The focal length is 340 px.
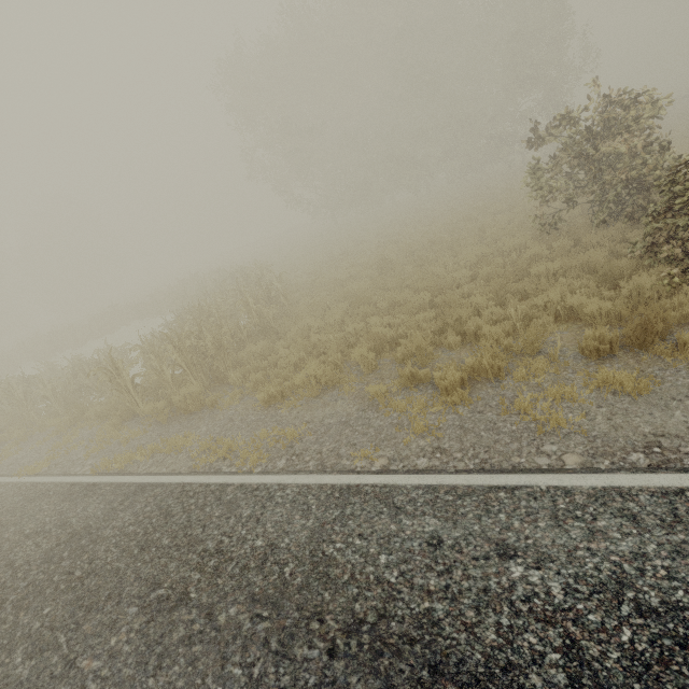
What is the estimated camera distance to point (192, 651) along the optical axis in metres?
3.25

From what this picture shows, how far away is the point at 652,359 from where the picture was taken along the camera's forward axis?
4977 millimetres

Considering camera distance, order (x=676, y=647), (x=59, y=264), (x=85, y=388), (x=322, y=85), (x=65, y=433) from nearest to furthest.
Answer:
(x=676, y=647), (x=65, y=433), (x=85, y=388), (x=322, y=85), (x=59, y=264)

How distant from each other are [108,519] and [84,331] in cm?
2729

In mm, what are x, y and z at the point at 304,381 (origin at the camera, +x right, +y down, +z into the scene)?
(-841, 774, 7176)

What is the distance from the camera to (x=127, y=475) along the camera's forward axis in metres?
6.72

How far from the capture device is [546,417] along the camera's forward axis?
459 centimetres

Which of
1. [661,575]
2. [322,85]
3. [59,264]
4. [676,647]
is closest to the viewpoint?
[676,647]

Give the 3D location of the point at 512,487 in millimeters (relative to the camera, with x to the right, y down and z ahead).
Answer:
(1837, 1555, 3756)

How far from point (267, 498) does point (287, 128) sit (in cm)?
2884

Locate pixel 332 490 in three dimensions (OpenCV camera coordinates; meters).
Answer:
(-0.16, 1.94, 4.57)

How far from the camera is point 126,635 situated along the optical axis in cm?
362

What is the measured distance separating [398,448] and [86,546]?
4.87m

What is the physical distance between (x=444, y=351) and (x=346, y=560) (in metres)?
4.69

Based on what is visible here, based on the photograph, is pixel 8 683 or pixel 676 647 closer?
pixel 676 647

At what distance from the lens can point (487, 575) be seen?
119 inches

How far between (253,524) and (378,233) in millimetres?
20468

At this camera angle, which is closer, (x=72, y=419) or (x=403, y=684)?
(x=403, y=684)

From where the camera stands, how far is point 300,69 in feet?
90.0

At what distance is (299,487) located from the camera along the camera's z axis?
483cm

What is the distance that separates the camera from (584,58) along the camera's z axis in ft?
82.3

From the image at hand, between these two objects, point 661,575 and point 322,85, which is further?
point 322,85
